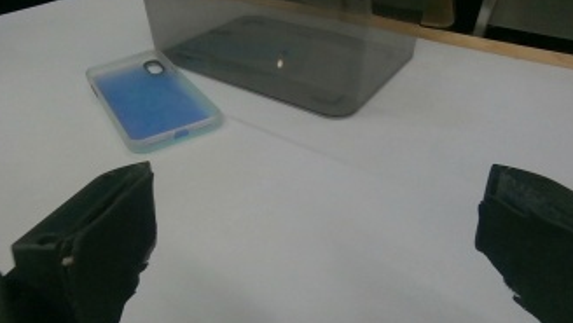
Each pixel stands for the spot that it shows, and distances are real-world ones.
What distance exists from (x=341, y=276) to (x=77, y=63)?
351 millimetres

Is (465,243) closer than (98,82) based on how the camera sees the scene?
Yes

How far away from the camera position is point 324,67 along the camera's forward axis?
274mm

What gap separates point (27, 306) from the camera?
0.06m

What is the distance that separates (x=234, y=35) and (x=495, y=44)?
33.8 centimetres

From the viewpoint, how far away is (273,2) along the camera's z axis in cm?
26.7

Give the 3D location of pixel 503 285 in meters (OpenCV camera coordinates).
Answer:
(0.105, 0.060, 0.186)

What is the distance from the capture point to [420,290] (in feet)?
0.60

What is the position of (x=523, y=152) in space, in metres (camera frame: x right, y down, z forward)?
(0.164, -0.006, 0.265)

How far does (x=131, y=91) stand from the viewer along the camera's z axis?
1.091 ft

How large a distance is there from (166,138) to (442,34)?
346 mm

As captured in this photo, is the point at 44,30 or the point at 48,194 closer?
the point at 48,194

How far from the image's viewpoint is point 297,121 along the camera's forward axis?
0.975ft

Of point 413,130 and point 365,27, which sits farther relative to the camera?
point 413,130

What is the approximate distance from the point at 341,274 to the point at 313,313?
0.03m

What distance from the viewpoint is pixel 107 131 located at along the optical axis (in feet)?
0.94

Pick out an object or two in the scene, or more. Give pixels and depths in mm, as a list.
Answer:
- box (292, 32): 273 mm

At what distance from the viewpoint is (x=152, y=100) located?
1.051 feet
